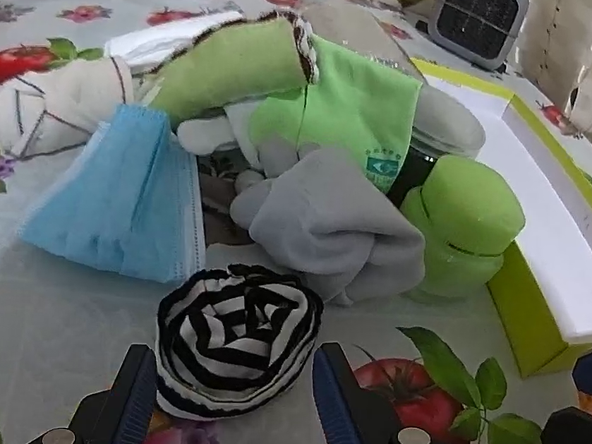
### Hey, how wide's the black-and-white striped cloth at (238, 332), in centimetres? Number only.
6.1

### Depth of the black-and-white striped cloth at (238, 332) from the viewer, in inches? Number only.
6.2

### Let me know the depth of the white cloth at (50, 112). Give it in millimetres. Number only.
204

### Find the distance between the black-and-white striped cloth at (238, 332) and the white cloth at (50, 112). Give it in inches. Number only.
5.8

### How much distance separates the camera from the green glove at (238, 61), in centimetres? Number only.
20.6

